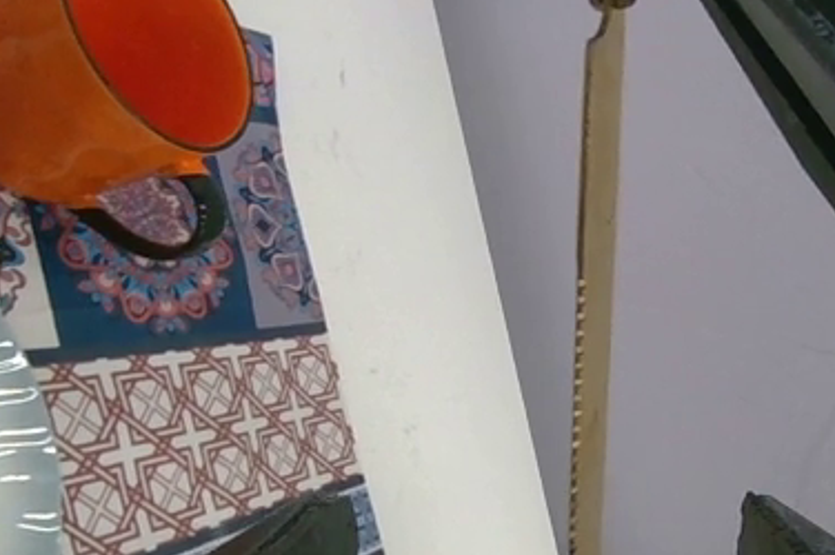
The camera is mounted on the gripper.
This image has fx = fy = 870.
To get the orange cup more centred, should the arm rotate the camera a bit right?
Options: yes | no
no
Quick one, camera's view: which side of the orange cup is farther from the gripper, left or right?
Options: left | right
left
